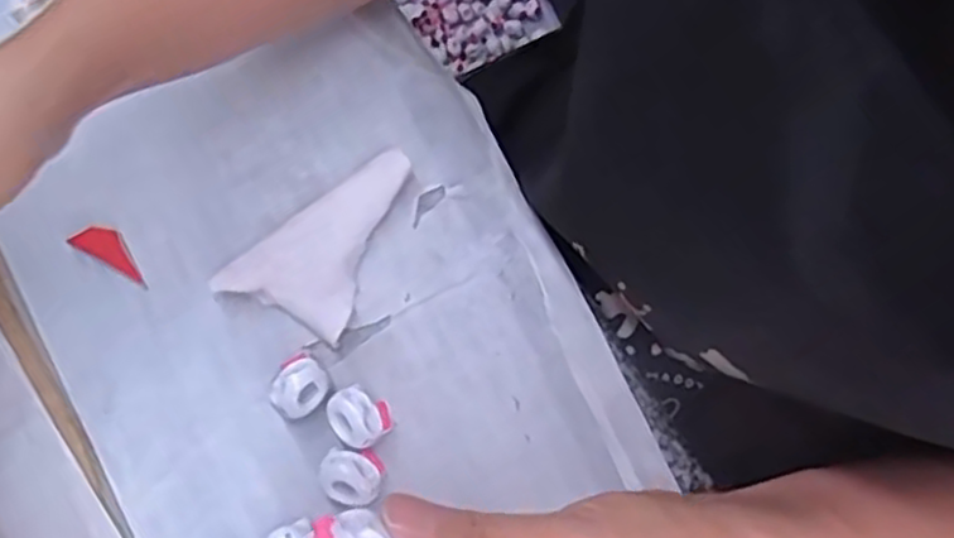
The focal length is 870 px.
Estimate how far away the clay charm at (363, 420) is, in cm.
36.6
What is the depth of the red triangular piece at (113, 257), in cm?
39.4
